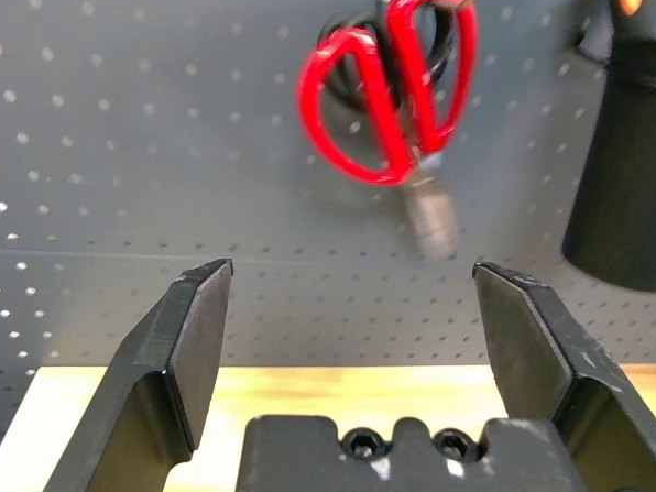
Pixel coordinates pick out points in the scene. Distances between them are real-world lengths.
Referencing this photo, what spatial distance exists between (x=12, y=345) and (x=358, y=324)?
0.918 feet

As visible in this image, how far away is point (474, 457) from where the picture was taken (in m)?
0.062

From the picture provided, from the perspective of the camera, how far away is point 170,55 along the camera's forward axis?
0.765ft

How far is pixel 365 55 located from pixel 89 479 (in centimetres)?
18.9

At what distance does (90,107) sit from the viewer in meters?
0.243

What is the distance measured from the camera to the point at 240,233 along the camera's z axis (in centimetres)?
30.6

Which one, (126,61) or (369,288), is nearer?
(126,61)

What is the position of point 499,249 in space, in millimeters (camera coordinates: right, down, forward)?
(136, 3, 346)

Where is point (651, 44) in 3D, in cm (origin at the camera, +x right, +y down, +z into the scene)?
(13.9, -8.7, 18.8)

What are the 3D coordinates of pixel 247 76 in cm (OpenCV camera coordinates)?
(-4.5, -9.5, 24.5)

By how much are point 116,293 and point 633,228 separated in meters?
0.331

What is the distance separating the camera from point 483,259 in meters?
0.350

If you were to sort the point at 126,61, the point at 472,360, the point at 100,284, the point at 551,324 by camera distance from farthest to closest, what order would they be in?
the point at 472,360, the point at 100,284, the point at 126,61, the point at 551,324

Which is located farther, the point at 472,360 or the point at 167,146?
the point at 472,360

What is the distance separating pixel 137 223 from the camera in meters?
0.291

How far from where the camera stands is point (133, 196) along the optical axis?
0.914 ft

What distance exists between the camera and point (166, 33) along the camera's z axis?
22.7cm

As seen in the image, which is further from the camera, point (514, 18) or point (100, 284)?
point (100, 284)

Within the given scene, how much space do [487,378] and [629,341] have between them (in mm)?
157

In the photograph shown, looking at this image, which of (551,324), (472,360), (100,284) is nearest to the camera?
(551,324)

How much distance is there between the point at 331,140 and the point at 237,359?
0.709ft

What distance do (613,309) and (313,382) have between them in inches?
11.43

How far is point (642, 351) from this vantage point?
0.454 m
